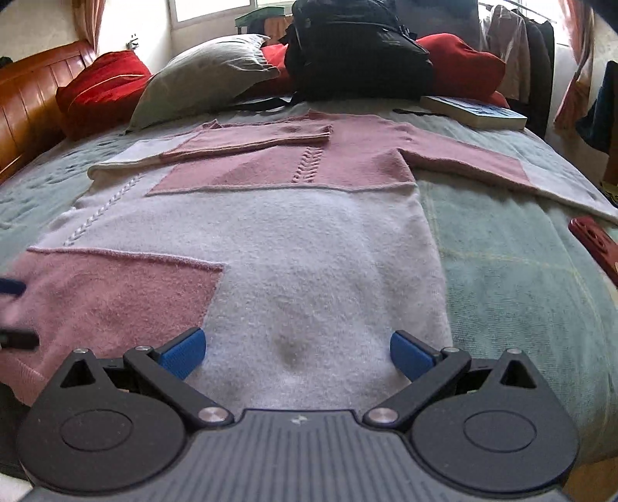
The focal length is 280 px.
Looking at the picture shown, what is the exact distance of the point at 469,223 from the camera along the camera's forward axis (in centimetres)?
22.3

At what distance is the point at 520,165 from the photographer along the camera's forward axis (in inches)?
12.40

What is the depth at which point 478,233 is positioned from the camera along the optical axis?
0.21 m

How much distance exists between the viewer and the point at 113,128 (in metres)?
0.77

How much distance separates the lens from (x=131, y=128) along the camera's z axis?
661 mm

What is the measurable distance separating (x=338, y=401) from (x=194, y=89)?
789mm

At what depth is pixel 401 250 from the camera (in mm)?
190

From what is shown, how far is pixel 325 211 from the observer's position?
8.98 inches

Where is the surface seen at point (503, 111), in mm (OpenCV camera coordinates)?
(553, -414, 543)

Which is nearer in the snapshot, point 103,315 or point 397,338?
point 397,338

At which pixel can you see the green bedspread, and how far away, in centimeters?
(502, 263), 18.5 centimeters

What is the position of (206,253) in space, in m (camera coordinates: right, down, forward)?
(-0.068, -0.008, 0.205)

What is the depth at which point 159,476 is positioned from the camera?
0.04m

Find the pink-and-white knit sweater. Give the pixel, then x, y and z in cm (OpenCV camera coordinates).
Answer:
(270, 232), at (-2.1, -2.5, 21.6)

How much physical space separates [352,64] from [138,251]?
577 millimetres

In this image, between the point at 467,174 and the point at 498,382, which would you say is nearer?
the point at 498,382

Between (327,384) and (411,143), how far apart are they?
316mm

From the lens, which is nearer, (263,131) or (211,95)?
(263,131)

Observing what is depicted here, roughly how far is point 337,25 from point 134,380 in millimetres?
734
